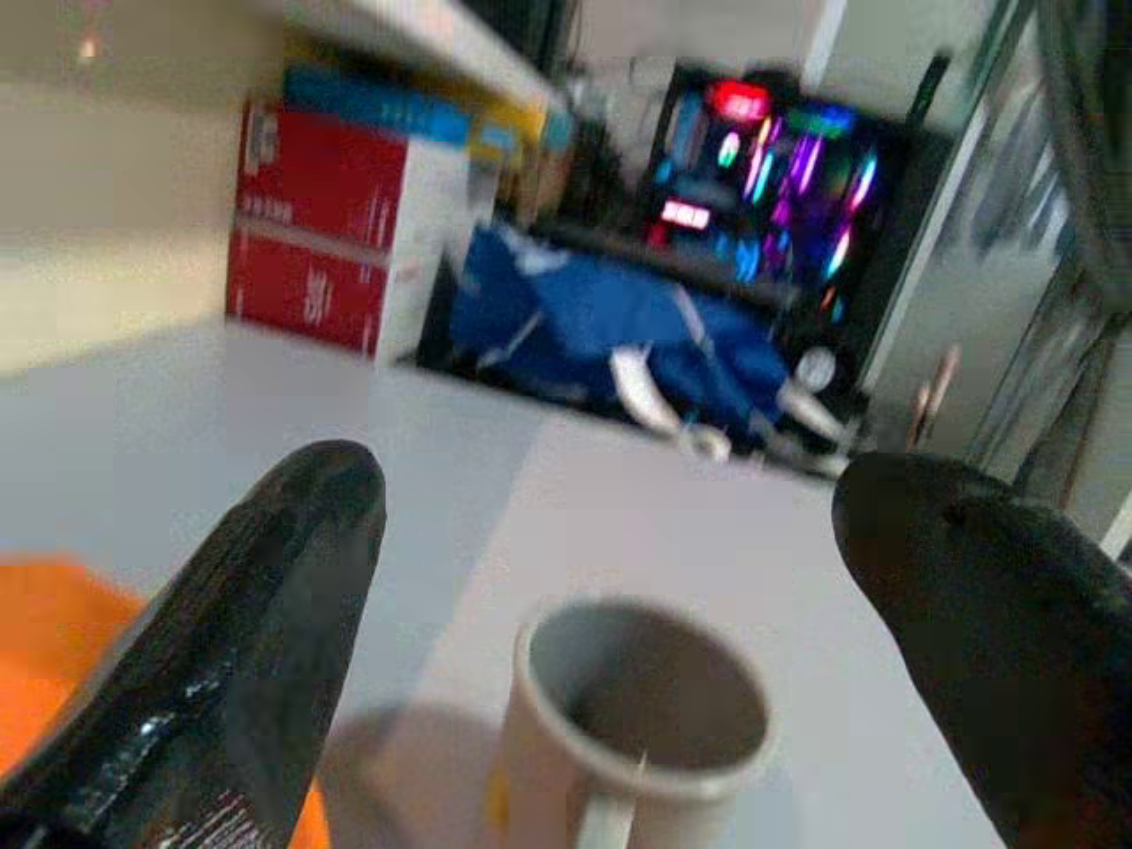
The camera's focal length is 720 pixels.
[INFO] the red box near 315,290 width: 0.087 metres
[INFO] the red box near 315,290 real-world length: 0.148 metres
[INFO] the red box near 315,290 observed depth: 0.655 metres
